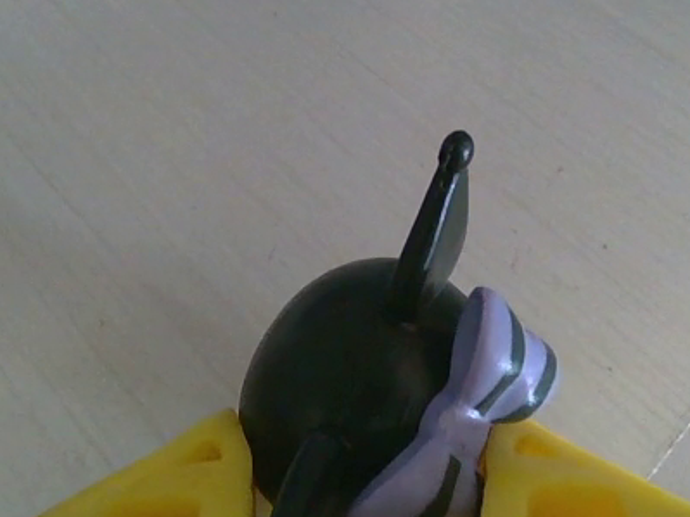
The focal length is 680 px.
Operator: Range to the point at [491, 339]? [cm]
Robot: 8
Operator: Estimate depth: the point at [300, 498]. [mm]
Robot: 73
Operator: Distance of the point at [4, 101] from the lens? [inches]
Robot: 7
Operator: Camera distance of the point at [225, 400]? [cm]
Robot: 13
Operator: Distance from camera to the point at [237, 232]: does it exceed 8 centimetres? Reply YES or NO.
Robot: YES.
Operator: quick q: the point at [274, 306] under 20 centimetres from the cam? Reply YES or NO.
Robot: YES.
